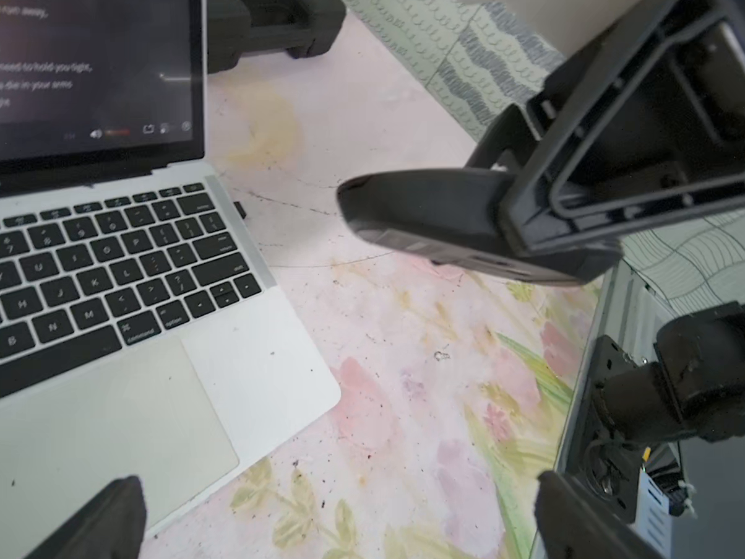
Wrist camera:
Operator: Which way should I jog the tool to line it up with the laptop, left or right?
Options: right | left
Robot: left
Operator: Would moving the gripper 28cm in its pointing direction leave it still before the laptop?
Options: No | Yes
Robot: No
